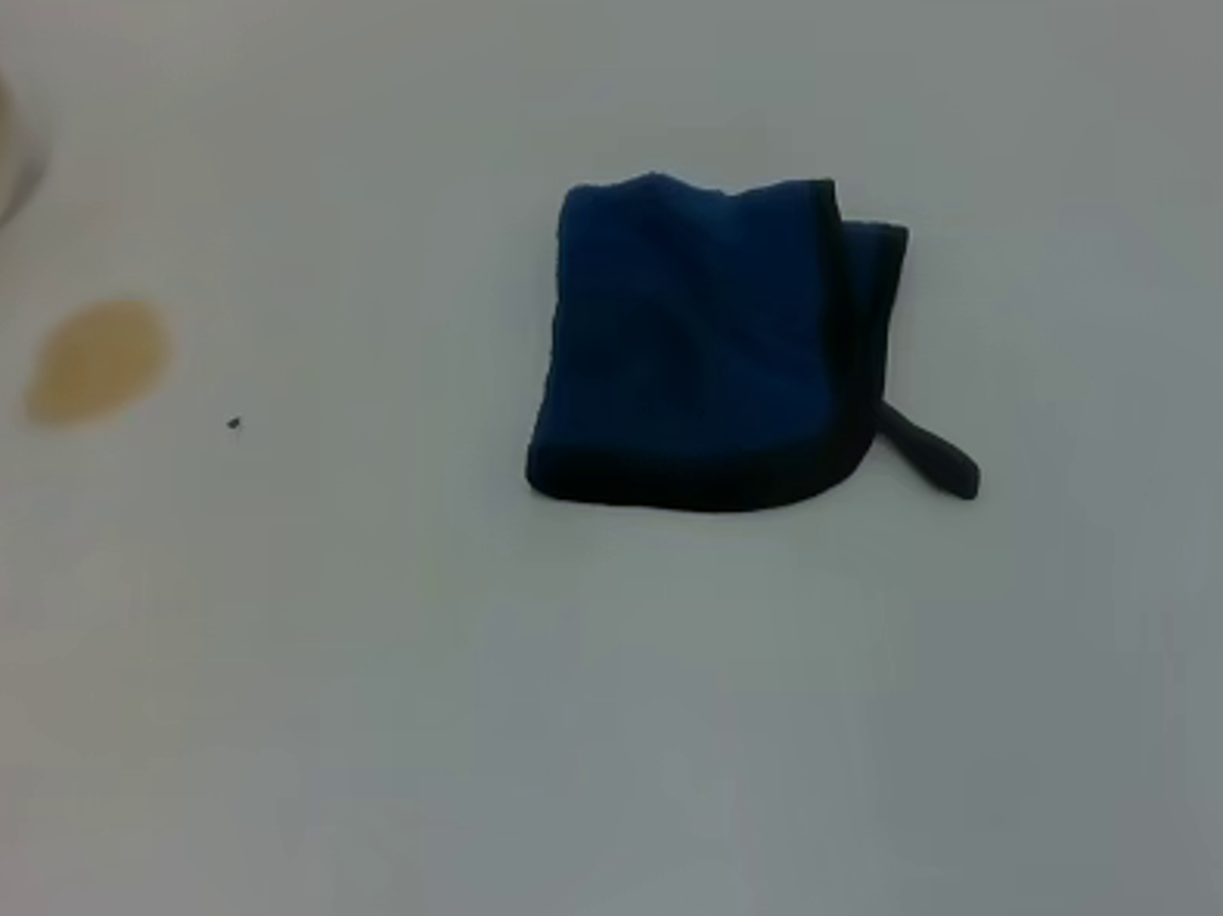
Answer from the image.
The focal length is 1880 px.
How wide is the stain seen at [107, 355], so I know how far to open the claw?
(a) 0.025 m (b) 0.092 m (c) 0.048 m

c

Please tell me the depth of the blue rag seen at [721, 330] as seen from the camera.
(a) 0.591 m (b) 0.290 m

a

